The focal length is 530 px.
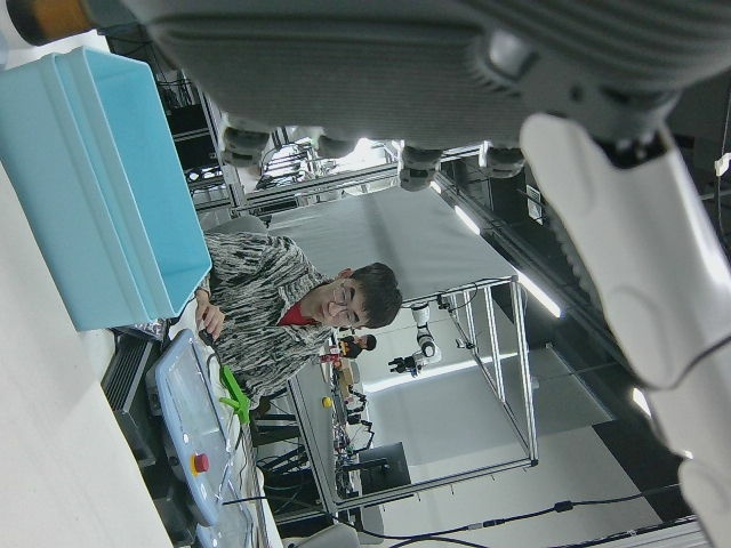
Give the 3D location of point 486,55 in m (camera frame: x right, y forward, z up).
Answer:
(0.018, 0.079, 0.032)

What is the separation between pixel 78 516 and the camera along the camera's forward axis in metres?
0.57

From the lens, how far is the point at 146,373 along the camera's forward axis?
834mm

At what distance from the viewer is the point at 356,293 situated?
153.6 centimetres

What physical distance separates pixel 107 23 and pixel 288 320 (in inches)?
39.26

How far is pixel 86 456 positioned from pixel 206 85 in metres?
0.64

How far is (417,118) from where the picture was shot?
97 mm

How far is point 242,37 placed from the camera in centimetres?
8.2

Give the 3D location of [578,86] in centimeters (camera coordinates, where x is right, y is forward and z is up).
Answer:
(3.2, 8.0, 2.8)

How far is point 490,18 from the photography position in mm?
73

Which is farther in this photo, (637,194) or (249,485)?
(249,485)

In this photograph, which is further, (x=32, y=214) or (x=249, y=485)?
(x=249, y=485)

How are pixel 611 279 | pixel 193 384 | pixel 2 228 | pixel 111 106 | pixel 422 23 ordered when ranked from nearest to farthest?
pixel 422 23
pixel 611 279
pixel 2 228
pixel 111 106
pixel 193 384

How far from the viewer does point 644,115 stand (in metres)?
0.08

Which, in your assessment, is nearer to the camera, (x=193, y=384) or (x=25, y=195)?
(x=25, y=195)

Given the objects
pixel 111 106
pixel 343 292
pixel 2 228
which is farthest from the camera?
pixel 343 292

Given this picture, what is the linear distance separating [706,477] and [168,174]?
2.675ft

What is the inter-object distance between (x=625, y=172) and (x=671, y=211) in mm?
10

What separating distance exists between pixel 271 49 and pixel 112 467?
0.70 metres

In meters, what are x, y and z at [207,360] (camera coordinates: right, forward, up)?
(-0.337, 1.110, -0.186)

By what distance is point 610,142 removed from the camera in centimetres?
8.5

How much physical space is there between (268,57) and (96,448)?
0.67 metres

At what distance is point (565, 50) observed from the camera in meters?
0.07
